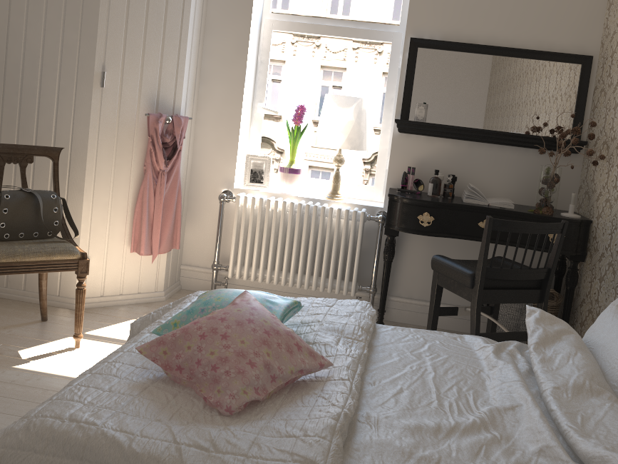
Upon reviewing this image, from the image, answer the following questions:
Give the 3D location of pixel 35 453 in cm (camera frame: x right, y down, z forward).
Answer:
(-55, 44, 134)

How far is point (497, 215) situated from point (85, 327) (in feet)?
7.36

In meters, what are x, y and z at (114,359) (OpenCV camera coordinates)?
(-0.52, 0.34, 1.75)

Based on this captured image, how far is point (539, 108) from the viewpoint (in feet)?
11.9

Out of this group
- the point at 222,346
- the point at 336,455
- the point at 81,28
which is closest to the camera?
the point at 336,455

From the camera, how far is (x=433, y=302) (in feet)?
10.4

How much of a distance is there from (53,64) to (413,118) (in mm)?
2053

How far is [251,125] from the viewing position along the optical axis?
417cm

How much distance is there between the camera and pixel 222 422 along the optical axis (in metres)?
1.45

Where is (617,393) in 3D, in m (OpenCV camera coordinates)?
(0.88, 0.46, 1.82)

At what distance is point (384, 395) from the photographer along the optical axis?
1746 mm

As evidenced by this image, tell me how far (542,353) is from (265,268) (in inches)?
85.5

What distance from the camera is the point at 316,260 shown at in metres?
3.81

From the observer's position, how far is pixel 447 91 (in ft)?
12.1

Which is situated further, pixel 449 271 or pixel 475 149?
pixel 475 149

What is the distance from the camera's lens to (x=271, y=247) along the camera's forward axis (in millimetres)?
3840

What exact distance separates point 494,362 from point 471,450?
22.0 inches

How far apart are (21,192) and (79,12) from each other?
3.46ft

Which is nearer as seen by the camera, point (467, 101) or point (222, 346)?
point (222, 346)

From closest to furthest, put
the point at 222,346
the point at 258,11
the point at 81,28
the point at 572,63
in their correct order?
1. the point at 222,346
2. the point at 81,28
3. the point at 572,63
4. the point at 258,11

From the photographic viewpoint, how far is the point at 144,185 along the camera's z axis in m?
3.56

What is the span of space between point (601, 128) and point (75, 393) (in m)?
2.97
